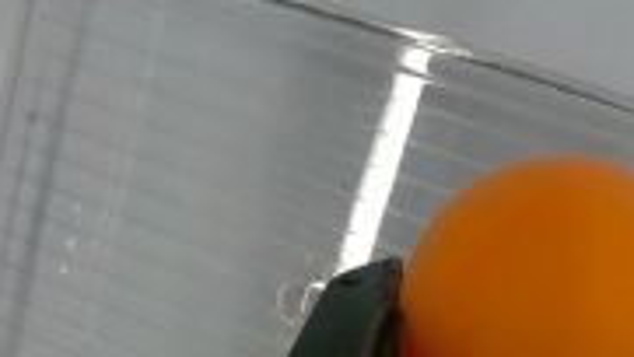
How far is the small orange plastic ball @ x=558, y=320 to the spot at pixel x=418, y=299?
0.7 in
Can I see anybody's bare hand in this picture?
No, there's no bare hand in view.
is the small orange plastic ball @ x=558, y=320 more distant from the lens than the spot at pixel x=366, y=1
no
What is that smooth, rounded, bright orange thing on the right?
It looks like a ball
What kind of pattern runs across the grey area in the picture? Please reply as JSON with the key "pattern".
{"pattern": "thin, faint parallel lines"}
